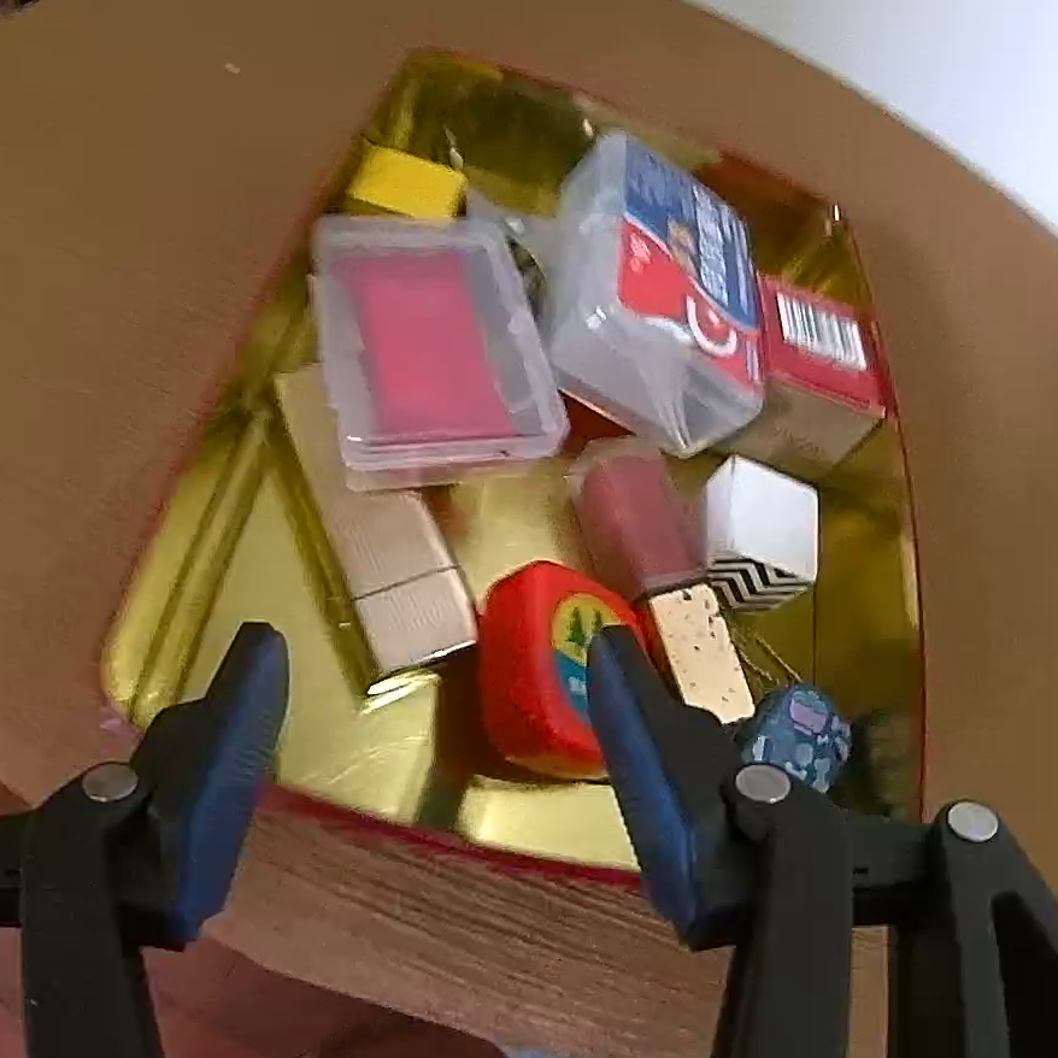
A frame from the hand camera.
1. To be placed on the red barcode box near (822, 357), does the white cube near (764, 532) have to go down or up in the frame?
Up
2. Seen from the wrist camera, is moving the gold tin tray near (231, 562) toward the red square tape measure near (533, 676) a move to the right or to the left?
Right
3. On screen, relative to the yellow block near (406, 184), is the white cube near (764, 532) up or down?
Down
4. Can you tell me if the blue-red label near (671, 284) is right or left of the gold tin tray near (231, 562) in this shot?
Right
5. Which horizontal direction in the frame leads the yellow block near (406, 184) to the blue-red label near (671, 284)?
Right
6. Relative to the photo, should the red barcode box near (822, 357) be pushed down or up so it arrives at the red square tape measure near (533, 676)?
Down
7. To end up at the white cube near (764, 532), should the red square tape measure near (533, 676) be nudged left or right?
Right
